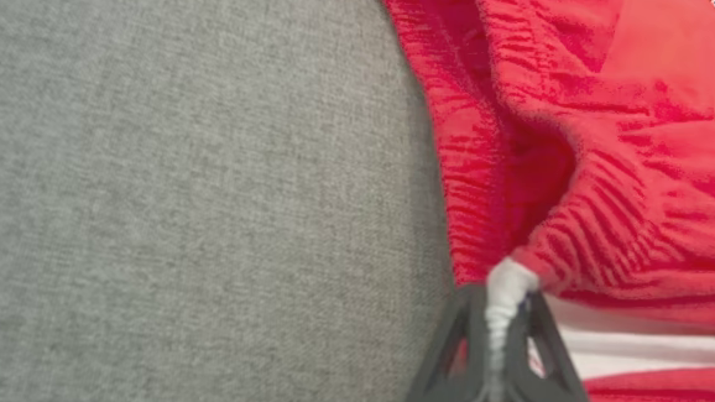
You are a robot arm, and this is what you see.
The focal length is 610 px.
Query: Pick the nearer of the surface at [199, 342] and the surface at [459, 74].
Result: surface at [199, 342]
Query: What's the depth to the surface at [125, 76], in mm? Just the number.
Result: 152
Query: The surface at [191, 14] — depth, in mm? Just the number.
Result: 169
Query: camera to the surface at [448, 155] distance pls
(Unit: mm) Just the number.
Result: 162
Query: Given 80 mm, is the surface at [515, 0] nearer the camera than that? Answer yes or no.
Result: no
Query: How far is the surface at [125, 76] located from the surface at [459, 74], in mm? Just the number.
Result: 87
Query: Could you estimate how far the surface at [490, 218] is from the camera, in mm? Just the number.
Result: 150
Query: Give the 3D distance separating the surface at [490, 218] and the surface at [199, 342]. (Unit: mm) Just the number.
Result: 73
